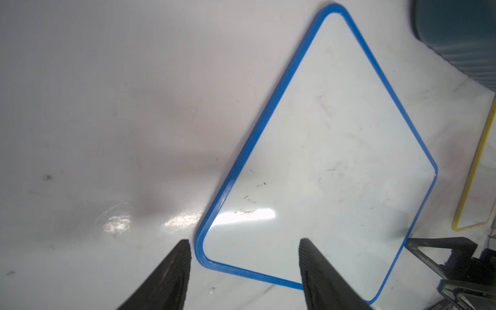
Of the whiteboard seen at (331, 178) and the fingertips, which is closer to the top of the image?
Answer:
The whiteboard seen at (331, 178).
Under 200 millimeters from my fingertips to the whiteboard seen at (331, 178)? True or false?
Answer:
True.
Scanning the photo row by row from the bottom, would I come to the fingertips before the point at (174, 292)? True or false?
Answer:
False.
